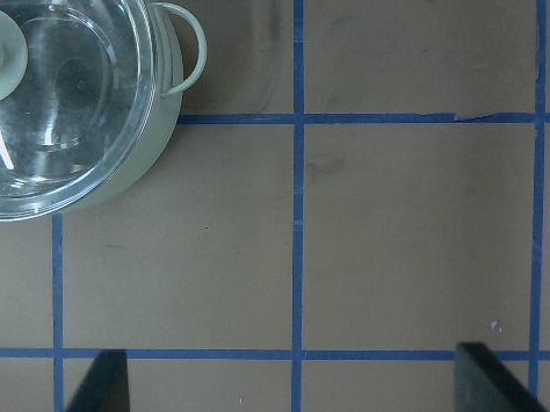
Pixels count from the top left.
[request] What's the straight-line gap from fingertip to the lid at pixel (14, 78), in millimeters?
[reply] about 295mm
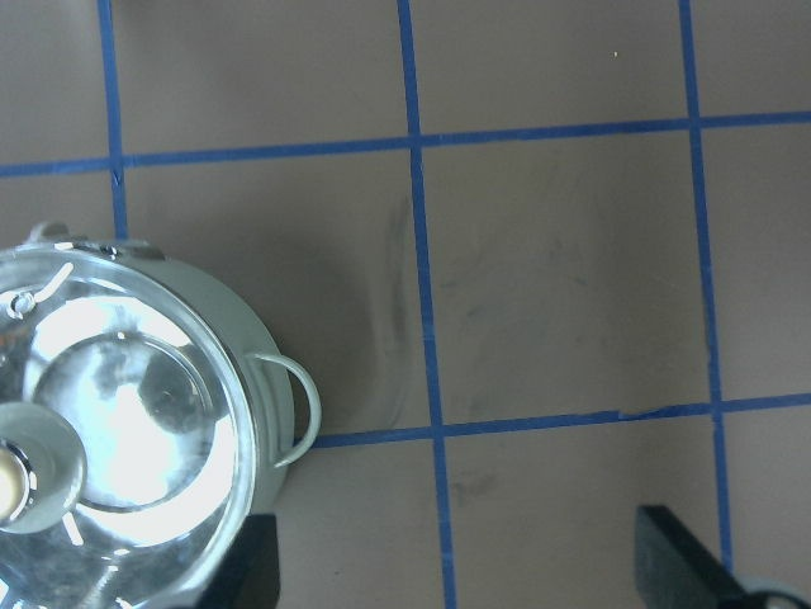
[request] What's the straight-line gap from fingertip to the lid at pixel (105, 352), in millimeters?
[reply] about 353mm
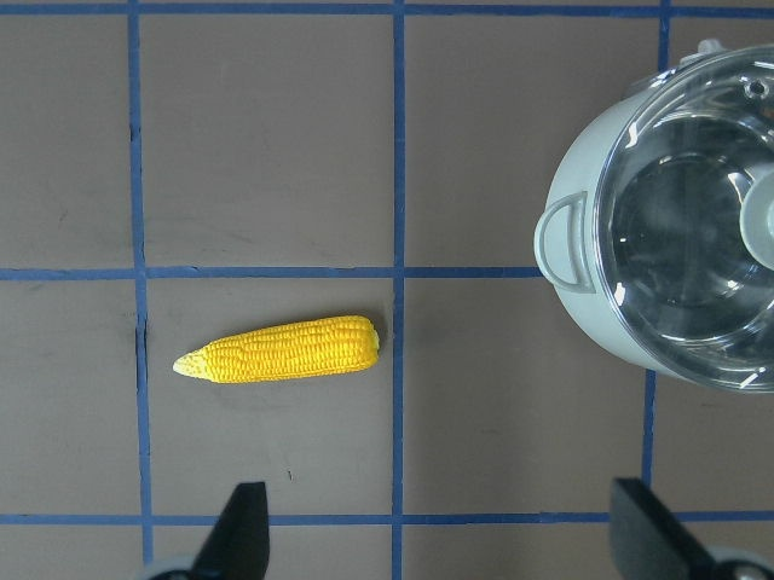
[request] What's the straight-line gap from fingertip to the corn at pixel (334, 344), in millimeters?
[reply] about 321mm
